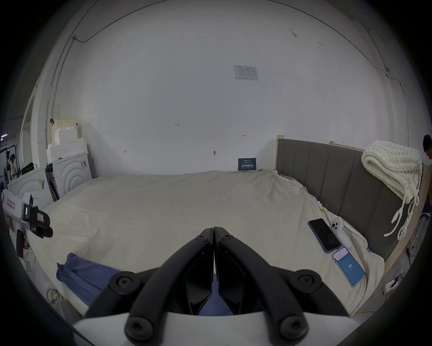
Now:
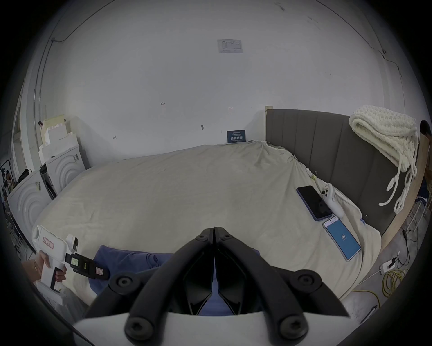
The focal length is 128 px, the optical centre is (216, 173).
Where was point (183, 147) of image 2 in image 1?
[193, 171]
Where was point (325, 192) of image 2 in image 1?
[335, 225]
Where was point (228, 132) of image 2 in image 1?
[239, 160]
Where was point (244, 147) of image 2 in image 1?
[255, 176]
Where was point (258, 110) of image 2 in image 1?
[269, 139]
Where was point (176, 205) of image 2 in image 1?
[190, 234]
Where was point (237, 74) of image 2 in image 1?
[251, 102]
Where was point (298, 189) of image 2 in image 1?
[309, 222]
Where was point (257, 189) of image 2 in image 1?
[271, 222]
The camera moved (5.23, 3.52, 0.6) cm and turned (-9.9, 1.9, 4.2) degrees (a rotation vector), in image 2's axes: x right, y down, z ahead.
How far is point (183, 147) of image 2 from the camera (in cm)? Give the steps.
In image 1: (193, 171)
Lens distortion: small
With the camera's turn undone = (193, 171) rotated by (9.9, -1.9, -4.2) degrees = (187, 150)
Shift in x = 187 - 183 = 4 px, too small to triangulate
Estimated depth ≈ 119.9 cm
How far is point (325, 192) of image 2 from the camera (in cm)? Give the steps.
In image 1: (335, 225)
Lens distortion: too large to triangulate
Estimated depth ≈ 34.6 cm
